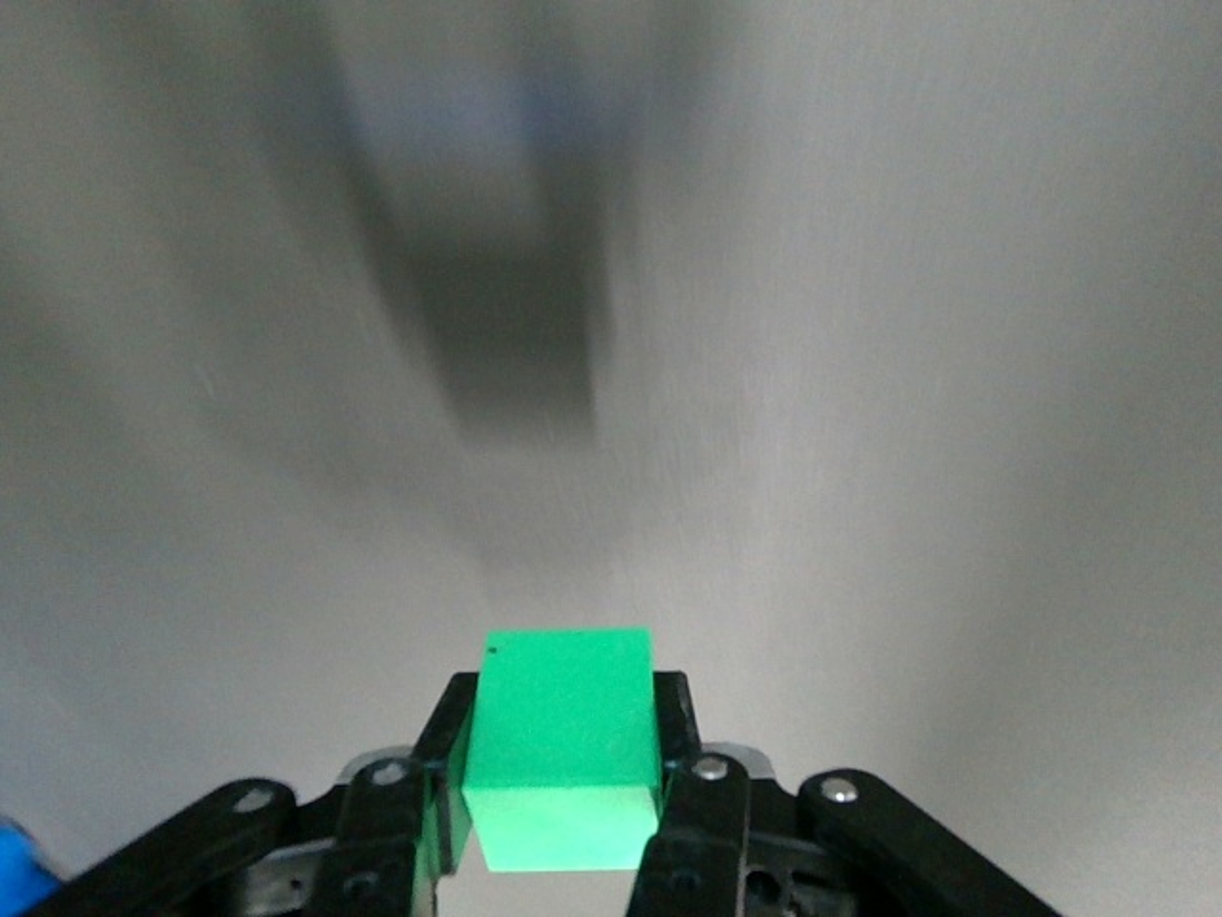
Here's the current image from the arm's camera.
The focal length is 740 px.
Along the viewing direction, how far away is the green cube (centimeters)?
approximately 12.8 centimetres
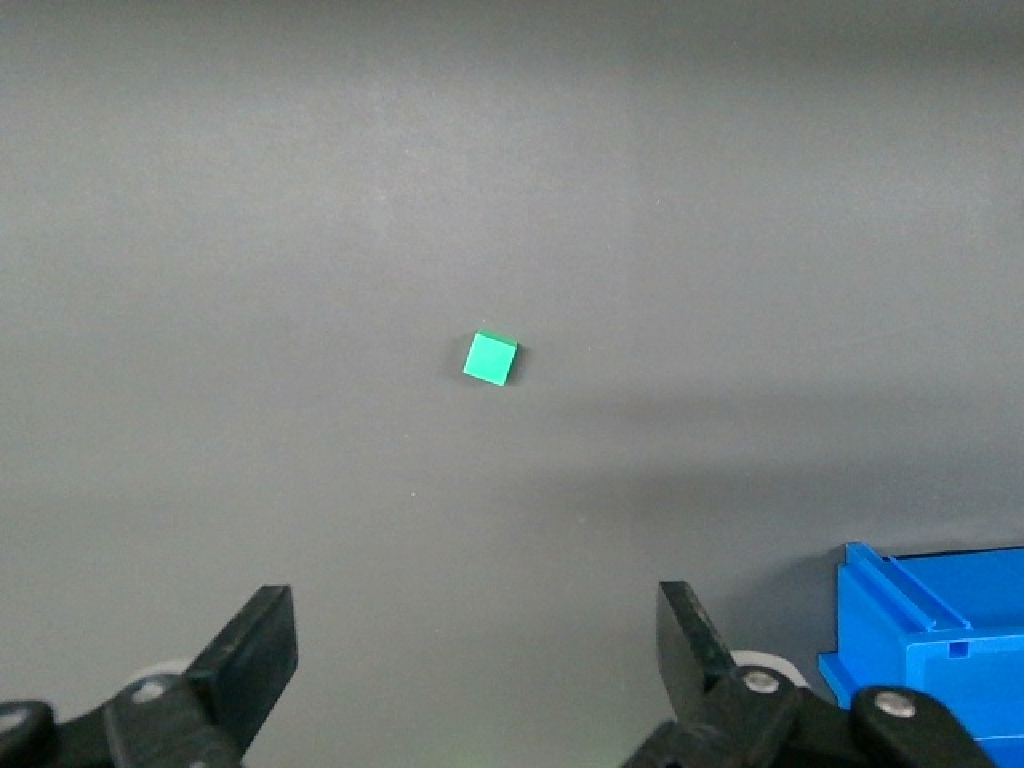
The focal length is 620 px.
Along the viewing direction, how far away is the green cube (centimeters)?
approximately 54.4 centimetres
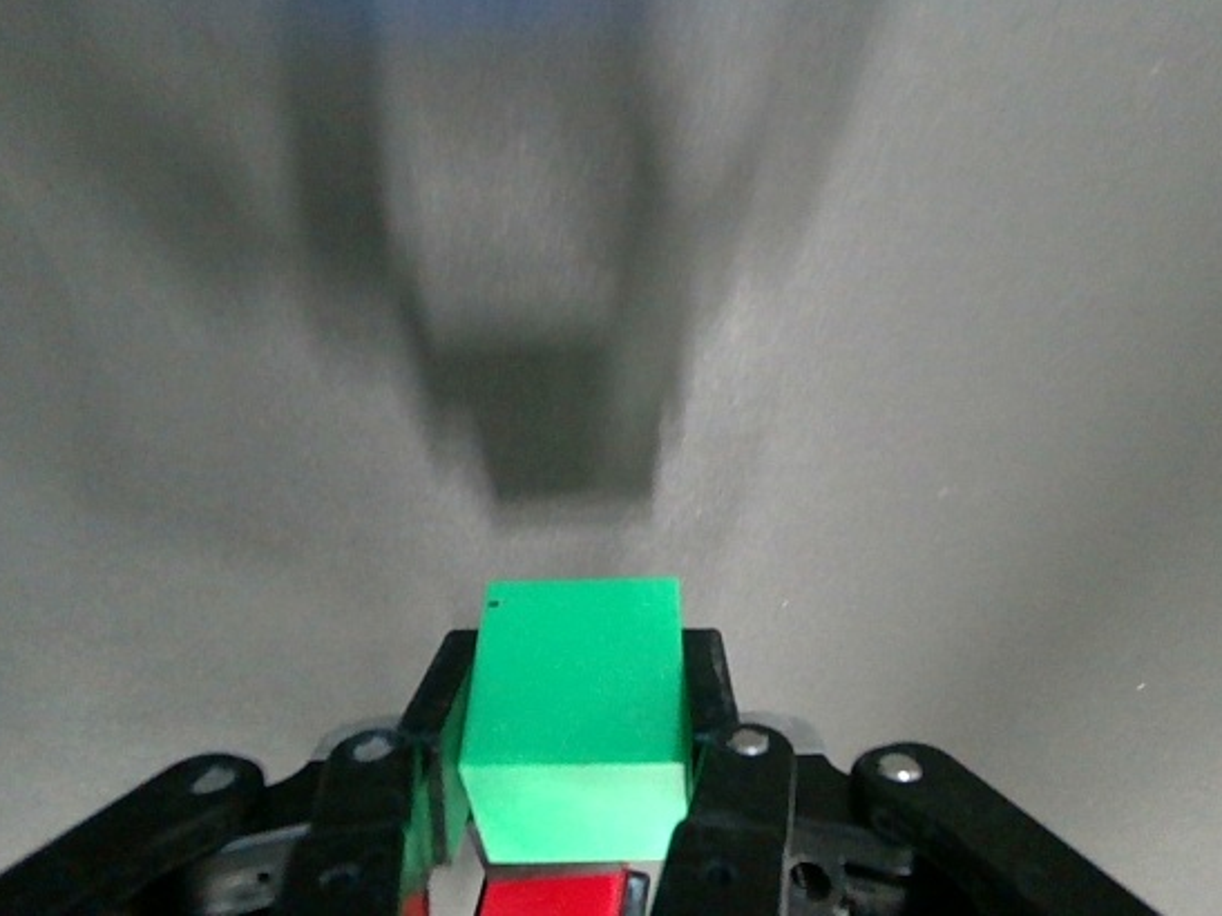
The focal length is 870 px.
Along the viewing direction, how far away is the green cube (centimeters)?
approximately 12.9 centimetres
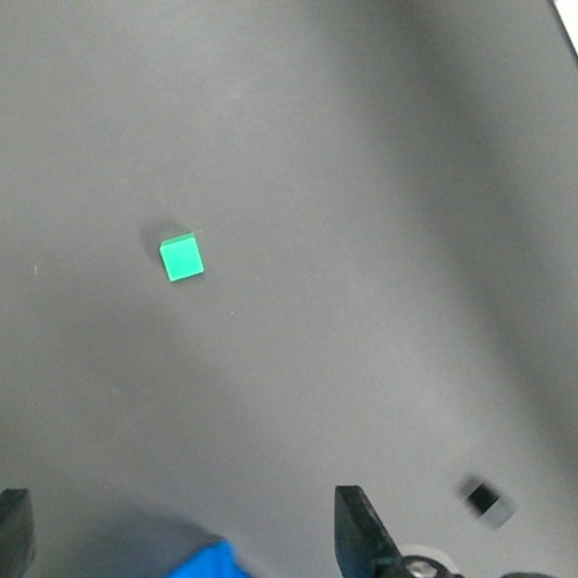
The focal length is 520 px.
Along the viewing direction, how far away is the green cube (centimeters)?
approximately 54.1 centimetres
